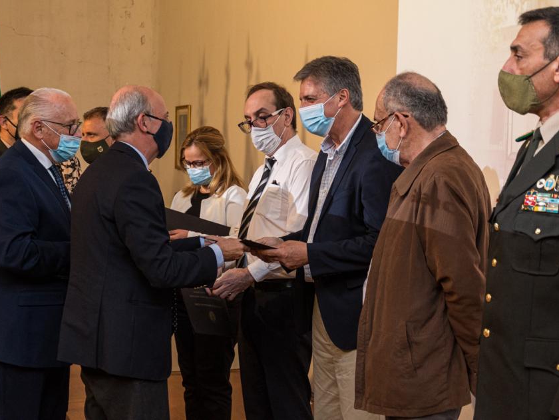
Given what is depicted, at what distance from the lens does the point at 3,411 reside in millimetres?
2662

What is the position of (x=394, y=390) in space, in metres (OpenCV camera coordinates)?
(0.33, 0.51, 2.09)

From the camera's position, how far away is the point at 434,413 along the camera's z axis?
208 cm

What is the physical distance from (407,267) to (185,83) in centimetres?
547

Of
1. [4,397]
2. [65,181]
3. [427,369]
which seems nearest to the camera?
[427,369]

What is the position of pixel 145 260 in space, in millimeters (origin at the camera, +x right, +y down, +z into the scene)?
(-428, 160, 2342)

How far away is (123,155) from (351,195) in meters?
0.83

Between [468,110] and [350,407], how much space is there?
122 cm

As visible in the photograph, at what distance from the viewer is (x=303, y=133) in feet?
15.5

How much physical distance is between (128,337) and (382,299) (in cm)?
85

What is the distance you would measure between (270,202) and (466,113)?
0.92 meters

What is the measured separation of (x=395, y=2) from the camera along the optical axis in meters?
3.81

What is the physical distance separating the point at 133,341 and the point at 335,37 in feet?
8.47

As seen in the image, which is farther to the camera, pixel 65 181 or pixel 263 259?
pixel 65 181

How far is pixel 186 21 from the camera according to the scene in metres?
7.18

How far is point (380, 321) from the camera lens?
2.14 meters

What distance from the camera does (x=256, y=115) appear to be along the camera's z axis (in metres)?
3.40

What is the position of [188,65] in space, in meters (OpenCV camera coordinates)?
(-0.88, -1.40, 7.15)

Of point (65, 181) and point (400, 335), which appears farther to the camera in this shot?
point (65, 181)

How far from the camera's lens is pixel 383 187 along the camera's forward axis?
262 centimetres

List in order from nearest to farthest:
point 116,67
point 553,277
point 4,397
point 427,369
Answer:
point 553,277, point 427,369, point 4,397, point 116,67

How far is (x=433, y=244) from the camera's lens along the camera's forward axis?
2.06 metres

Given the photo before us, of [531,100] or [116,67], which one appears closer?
[531,100]
